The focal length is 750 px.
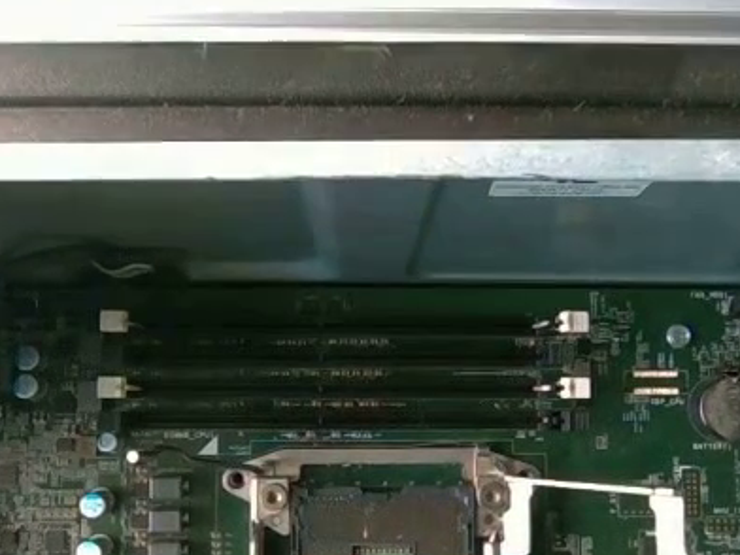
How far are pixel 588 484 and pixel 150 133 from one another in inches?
7.49

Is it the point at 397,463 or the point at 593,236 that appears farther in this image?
the point at 397,463

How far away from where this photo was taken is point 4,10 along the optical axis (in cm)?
28.3

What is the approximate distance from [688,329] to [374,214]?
5.38 inches

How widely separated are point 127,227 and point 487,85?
125 mm

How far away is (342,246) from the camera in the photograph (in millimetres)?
199

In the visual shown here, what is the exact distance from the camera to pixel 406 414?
239 mm

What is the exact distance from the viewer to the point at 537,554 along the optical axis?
0.234 metres

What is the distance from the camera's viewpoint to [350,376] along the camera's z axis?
241 millimetres

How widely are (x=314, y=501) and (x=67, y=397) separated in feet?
0.288

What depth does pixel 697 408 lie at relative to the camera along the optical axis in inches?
9.40

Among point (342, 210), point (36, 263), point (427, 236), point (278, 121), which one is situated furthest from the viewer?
point (36, 263)

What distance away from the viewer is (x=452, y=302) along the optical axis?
247mm

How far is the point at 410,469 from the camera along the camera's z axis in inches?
9.34

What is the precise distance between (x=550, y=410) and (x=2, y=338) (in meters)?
0.180

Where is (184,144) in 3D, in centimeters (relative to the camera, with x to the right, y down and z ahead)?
(-2.5, -1.8, 10.1)

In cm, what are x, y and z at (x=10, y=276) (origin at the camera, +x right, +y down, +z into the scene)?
(-11.1, 0.0, 23.2)

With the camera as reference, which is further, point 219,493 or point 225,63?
point 219,493

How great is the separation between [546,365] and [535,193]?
0.336 ft

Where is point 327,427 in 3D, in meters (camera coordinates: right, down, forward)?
(-0.014, 0.049, 0.239)

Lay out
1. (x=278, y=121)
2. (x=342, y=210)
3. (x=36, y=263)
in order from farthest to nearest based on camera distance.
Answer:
(x=36, y=263) > (x=342, y=210) > (x=278, y=121)

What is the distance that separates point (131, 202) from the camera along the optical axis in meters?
0.174

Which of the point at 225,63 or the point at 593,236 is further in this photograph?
the point at 593,236
